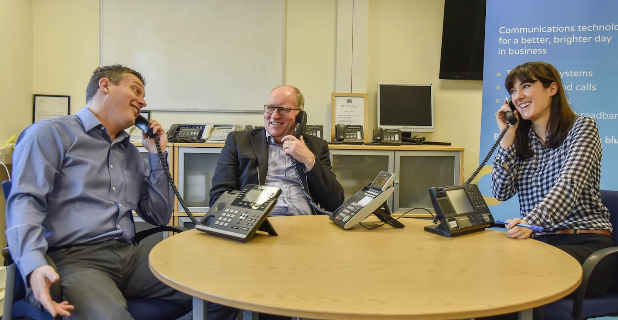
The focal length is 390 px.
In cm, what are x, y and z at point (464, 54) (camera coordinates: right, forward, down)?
(143, 362, -97)

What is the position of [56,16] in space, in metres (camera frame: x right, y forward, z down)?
(-2.26, 3.50, -1.29)

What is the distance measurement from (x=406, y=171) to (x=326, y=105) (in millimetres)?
988

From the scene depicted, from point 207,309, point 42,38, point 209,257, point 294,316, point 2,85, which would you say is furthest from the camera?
point 42,38

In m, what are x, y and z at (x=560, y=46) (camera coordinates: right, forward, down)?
(1.77, 2.76, -0.80)

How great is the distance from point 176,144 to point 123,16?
54.6 inches

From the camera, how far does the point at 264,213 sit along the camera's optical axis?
1.29 m

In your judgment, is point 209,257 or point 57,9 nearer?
point 209,257

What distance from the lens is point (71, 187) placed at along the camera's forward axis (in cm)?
142

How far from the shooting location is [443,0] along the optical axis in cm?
370

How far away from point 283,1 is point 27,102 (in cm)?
240

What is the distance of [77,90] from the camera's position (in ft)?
11.6

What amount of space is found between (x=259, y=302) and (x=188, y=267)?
0.30 meters

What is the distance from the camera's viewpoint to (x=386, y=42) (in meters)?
3.71

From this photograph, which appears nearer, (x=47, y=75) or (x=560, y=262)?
(x=560, y=262)

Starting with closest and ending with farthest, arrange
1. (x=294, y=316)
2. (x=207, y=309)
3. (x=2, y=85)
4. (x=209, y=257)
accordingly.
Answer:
(x=294, y=316) < (x=209, y=257) < (x=207, y=309) < (x=2, y=85)

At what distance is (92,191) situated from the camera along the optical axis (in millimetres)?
1468

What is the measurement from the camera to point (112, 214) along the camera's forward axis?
4.90ft

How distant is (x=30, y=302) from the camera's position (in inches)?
48.1

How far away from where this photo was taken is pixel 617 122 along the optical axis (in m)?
2.69

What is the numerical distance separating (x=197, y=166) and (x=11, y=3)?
6.29 feet

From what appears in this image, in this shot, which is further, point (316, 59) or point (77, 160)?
point (316, 59)

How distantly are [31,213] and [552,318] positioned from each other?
5.86ft
